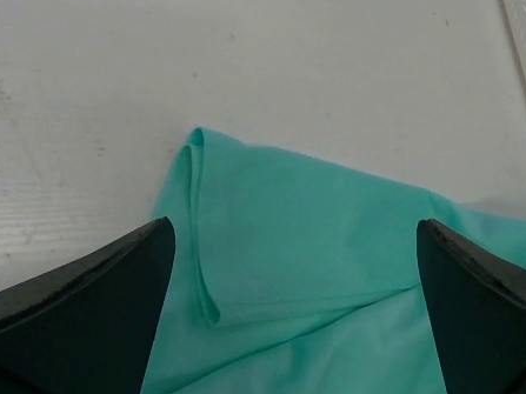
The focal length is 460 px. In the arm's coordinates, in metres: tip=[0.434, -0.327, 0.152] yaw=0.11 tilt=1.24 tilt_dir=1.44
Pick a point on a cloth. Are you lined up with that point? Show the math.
Cloth: at (294, 345)
Going straight down, the gripper lands at: (171, 258)
Offset right in the picture ~ 0.079 m
Offset up in the picture ~ -0.047 m
Picture right, in the arm's axes = (cos(yaw), sin(yaw)) = (cos(0.11), sin(0.11)) = (0.994, 0.110)
Picture up, in the arm's axes = (-sin(yaw), cos(yaw)) = (-0.110, 0.994)
Move = offset right * picture right + offset up * picture up = 0.079 * (0.994, 0.110) + (-0.047) * (-0.110, 0.994) = (0.084, -0.038) m
Target = tip + move = (0.434, -0.327) + (0.084, -0.038) = (0.518, -0.365) m
Distance to move = sqrt(0.084**2 + (-0.038)**2) = 0.092 m
Lined up (within 0.02 m)? 0.092 >= 0.02, so no
